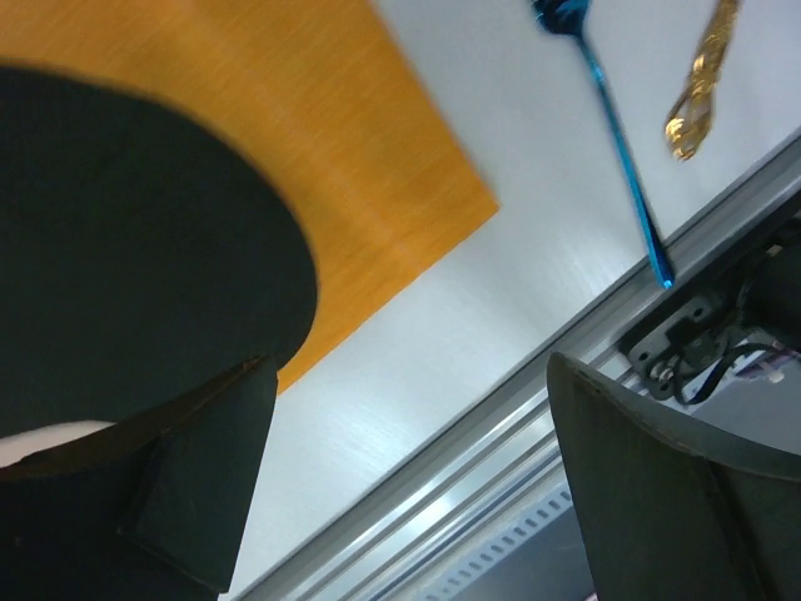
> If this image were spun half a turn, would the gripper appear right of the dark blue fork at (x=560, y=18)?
yes
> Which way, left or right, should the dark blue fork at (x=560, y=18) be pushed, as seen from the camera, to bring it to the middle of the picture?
left
